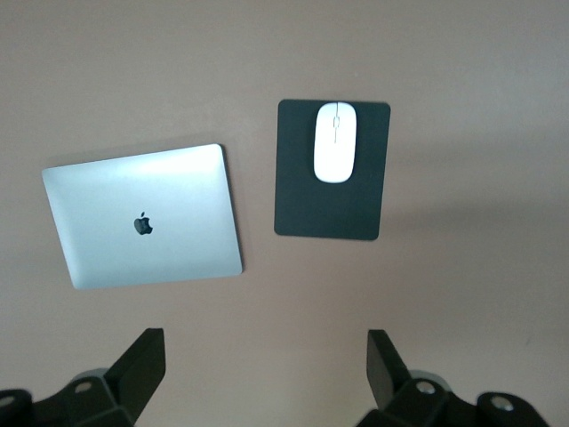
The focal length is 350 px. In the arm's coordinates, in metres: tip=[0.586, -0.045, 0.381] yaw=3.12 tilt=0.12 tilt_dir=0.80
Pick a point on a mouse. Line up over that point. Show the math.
Mouse: at (334, 135)
Going straight down, the gripper lands at: (301, 212)
Offset right in the image ~ 0.049 m
Offset up in the image ~ 0.117 m
Image right, in the arm's axes = (cos(yaw), sin(yaw)) = (cos(3.12), sin(3.12)) = (-1.000, 0.022)
Image up, in the arm's axes = (-sin(yaw), cos(yaw)) = (-0.022, -1.000)
Move = offset right * image right + offset up * image up = 0.049 * (-1.000, 0.022) + 0.117 * (-0.022, -1.000) = (-0.052, -0.116) m
New position = tip + move = (0.586, -0.045) + (-0.052, -0.116) = (0.534, -0.161) m
Distance to move = sqrt((-0.052)**2 + (-0.116)**2) = 0.127 m
Lined up already (within 0.02 m)? 0.127 >= 0.02, so no
